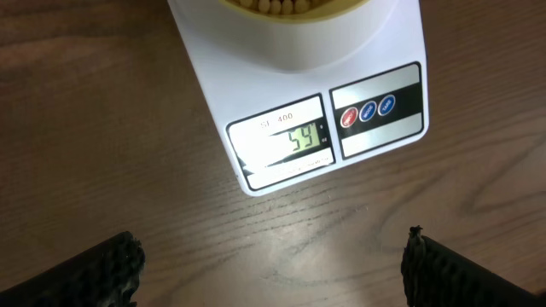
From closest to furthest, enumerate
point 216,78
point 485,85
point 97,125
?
point 216,78 < point 97,125 < point 485,85

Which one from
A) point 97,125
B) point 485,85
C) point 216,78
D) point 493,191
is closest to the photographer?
point 216,78

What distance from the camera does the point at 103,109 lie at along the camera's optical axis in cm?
19.0

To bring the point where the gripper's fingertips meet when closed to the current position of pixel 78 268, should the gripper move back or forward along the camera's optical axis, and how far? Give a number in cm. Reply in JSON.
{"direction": "back", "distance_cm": 2.6}

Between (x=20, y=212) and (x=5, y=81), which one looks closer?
(x=5, y=81)

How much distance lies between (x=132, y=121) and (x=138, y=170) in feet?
0.120

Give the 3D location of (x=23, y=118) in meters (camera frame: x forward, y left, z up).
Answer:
(0.184, 0.169, 0.024)

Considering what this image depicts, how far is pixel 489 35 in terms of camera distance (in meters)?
0.215

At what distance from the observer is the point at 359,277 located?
10.41 inches

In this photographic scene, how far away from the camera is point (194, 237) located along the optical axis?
228mm

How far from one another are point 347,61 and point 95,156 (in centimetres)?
18.9

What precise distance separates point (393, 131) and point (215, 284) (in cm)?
19.7

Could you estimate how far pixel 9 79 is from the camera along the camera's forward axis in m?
0.177

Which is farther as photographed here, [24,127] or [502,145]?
[502,145]

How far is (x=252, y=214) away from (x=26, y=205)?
16.6cm

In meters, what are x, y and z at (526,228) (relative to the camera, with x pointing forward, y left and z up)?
(0.277, -0.255, -0.076)

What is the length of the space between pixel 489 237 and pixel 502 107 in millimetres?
131

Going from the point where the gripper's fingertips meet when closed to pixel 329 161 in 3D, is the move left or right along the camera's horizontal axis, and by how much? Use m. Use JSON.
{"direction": "right", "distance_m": 0.042}

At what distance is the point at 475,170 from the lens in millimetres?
249

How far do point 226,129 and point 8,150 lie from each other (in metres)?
0.152

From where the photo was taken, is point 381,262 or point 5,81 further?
point 381,262

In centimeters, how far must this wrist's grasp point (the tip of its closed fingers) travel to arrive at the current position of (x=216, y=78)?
11.7

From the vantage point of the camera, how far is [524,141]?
0.813 ft

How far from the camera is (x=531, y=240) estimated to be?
28.3 centimetres

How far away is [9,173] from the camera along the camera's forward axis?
0.193 meters

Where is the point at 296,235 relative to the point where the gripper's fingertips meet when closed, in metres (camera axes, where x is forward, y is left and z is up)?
(0.146, -0.020, -0.038)

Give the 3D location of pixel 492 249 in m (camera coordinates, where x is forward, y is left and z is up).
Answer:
(0.279, -0.222, -0.098)
